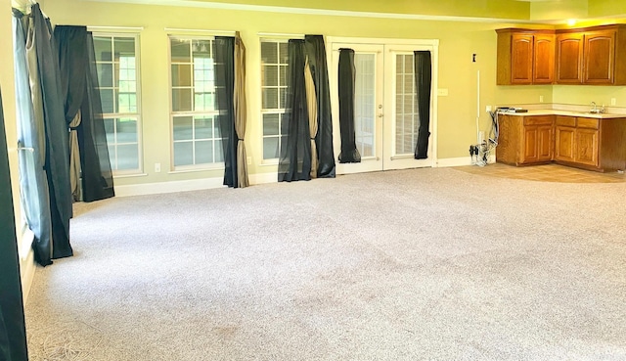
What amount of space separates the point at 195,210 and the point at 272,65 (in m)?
2.65

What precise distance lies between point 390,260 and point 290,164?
12.5 feet

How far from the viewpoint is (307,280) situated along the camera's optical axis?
4090 mm

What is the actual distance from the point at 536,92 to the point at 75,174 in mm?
7709

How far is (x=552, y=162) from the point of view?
952 cm

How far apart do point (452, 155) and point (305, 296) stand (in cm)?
631

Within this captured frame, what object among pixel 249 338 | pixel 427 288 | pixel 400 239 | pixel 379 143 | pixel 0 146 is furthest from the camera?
pixel 379 143

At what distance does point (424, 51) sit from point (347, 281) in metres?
5.81

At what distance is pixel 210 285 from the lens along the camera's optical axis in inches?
157

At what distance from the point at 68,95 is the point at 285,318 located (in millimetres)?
4576

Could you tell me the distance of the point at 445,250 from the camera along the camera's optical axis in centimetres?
475

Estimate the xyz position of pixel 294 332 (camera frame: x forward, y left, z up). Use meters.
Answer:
(3.23, 0.10, -0.87)

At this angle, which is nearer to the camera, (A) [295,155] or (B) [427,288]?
(B) [427,288]

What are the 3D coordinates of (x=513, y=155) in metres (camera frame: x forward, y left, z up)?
(9.35, -3.33, 0.42)

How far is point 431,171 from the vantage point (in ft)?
29.2

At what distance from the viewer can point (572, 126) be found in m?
8.97

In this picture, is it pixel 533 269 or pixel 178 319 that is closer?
pixel 178 319

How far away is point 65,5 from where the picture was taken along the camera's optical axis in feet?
21.8

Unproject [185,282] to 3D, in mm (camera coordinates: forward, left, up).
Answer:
(4059, 923, -736)

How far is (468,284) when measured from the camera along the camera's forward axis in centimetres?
395

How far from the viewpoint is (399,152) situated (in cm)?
912

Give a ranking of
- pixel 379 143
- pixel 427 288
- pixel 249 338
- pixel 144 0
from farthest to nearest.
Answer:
pixel 379 143, pixel 144 0, pixel 427 288, pixel 249 338
